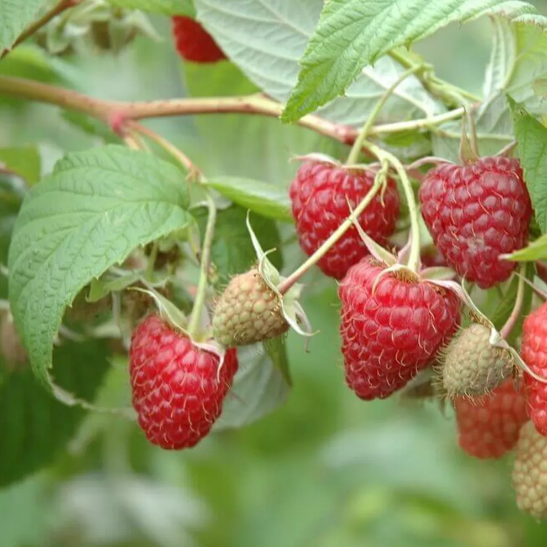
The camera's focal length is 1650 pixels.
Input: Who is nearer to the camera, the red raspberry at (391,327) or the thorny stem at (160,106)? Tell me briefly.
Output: I'd say the red raspberry.
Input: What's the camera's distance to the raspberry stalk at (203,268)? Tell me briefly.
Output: Maybe 28.0 centimeters.
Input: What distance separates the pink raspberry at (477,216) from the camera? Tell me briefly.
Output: 26.7 centimeters.
